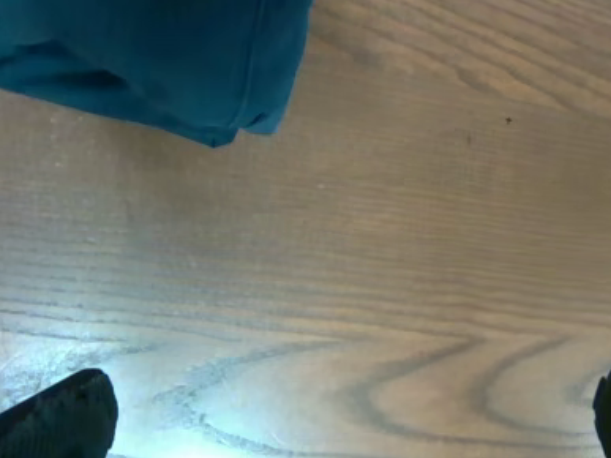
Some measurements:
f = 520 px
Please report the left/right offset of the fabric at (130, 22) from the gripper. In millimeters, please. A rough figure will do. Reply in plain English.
Should be 90 millimetres to the left.

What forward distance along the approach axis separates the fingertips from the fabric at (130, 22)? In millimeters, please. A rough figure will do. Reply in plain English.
It's 144 millimetres.

